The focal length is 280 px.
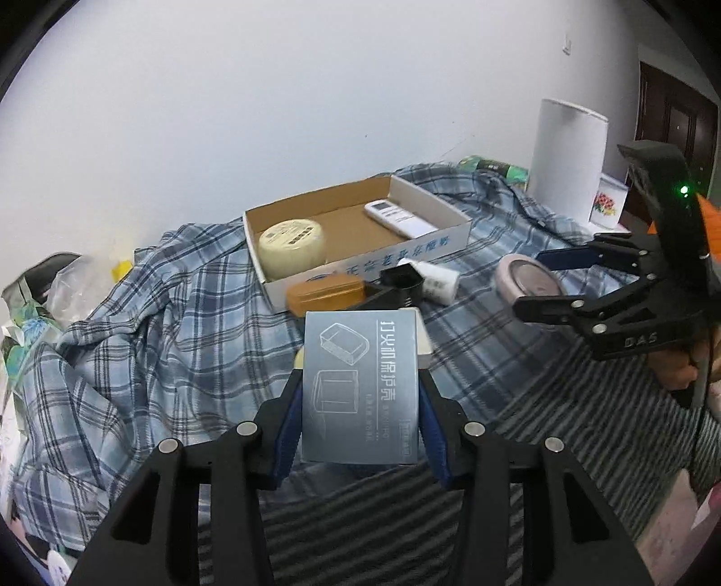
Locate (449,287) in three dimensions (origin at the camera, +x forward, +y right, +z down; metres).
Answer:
(0.234, 0.078, -0.015)

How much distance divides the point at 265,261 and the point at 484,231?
0.287 m

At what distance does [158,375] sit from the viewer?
0.642 ft

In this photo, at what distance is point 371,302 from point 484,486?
0.157 meters

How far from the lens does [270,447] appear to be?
71 millimetres

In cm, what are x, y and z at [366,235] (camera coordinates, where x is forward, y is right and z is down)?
(34.9, 0.8, -8.9)

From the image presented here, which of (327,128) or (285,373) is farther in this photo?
(327,128)

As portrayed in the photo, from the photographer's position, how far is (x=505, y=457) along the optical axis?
0.060 m

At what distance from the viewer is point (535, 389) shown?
16.2cm

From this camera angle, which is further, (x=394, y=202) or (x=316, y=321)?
(x=394, y=202)

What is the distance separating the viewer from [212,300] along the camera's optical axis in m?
0.278

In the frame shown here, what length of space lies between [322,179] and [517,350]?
1.396ft

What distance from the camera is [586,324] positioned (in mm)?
117

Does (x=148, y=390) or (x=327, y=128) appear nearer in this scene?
(x=148, y=390)

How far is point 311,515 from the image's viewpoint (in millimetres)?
112

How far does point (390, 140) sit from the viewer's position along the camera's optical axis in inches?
19.06

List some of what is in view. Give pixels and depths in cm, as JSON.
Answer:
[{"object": "grey-blue flat box", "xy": [361, 388], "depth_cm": 9.9}, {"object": "white cylinder", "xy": [566, 158], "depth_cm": 30.4}]

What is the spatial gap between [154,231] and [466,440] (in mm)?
492
